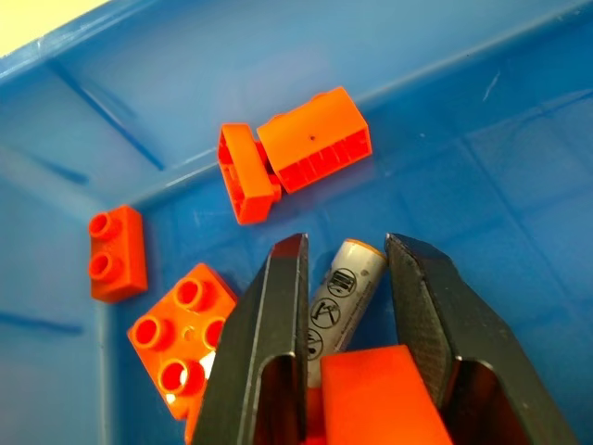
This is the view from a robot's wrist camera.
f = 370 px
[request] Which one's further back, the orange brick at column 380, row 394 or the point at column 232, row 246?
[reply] The point at column 232, row 246
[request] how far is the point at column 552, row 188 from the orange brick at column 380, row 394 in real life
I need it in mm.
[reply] 84 millimetres
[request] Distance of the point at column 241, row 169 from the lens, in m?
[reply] 0.116 metres
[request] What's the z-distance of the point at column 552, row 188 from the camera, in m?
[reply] 0.105 metres
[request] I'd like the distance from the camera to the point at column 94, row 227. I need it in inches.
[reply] 5.3 inches
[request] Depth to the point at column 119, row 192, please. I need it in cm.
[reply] 13.6 centimetres
